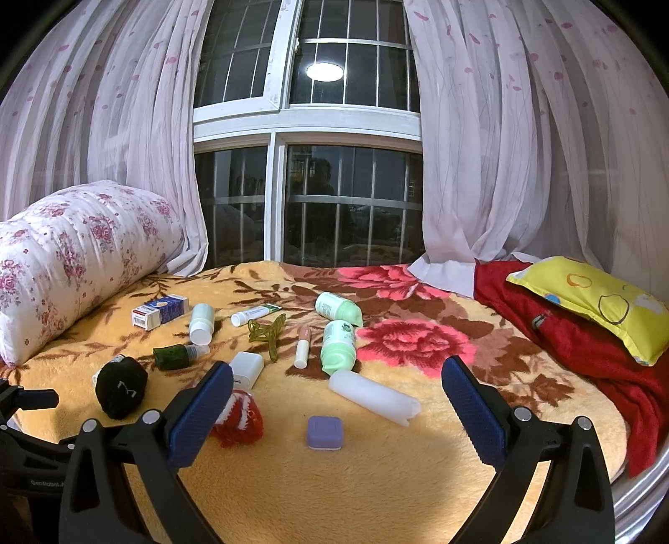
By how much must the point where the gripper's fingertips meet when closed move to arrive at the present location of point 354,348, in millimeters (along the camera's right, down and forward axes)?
(22, 41, 212)

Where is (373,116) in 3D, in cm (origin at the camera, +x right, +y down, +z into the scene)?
(9.4, -45.9, 56.1)

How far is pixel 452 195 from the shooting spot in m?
0.537

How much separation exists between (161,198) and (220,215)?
230mm

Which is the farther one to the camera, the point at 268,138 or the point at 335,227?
the point at 335,227

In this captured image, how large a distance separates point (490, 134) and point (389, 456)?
771 millimetres

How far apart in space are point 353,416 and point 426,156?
23.15 inches

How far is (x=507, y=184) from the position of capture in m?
0.568

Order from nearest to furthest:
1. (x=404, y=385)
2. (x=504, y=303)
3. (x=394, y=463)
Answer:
(x=394, y=463), (x=404, y=385), (x=504, y=303)

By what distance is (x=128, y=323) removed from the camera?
361 millimetres

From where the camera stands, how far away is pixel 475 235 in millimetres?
622

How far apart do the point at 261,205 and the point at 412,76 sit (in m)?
0.712

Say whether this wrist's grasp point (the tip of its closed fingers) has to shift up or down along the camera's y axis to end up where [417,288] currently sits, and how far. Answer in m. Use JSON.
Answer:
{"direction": "up", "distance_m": 0.041}

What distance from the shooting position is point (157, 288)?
536 mm

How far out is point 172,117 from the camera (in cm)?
52.0

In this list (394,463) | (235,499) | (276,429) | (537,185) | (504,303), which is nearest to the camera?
(235,499)

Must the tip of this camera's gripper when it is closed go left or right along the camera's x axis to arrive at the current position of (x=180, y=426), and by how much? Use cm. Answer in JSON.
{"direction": "left", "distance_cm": 5.0}

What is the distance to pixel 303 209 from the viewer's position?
0.807m

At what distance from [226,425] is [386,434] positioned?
142 millimetres

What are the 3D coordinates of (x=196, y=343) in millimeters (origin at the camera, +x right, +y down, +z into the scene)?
(-217, 82, 348)

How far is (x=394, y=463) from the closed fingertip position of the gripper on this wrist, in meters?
0.123

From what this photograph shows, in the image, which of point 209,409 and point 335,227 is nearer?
point 209,409

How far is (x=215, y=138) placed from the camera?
0.576m

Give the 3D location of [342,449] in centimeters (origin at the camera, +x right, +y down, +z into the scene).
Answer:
(0.4, 13.5, 18.9)

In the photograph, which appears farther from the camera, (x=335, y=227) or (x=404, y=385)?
(x=335, y=227)

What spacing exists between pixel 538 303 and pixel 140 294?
2.869 ft

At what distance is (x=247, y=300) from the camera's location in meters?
0.535
